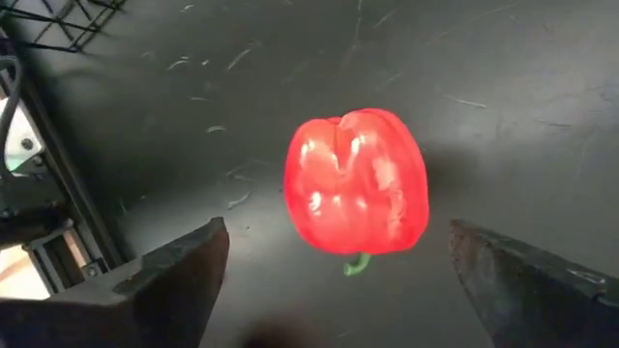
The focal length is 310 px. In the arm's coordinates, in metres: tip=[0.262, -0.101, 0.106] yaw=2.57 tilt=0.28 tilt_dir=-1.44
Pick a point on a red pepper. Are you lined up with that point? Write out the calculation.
Red pepper: pixel (357, 182)
Where the gripper would land: (349, 204)
Error right in the image ~ 0.004 m
Error up in the image ~ 0.011 m
Image right, in the arm's axes = (cos(yaw), sin(yaw)) = (cos(2.57), sin(2.57)) = (-0.841, 0.541)
Image up, in the arm's axes = (-sin(yaw), cos(yaw)) = (-0.541, -0.841)
Move = error right * image right + error up * image up = 0.004 * (-0.841, 0.541) + 0.011 * (-0.541, -0.841) = (-0.009, -0.007) m
Target = tip + move = (0.262, -0.101) + (-0.009, -0.007) = (0.253, -0.108) m
Length of the move = sqrt((-0.009)**2 + (-0.007)**2) = 0.011 m
Lined up (within 0.02 m)? 0.011 < 0.02, so yes
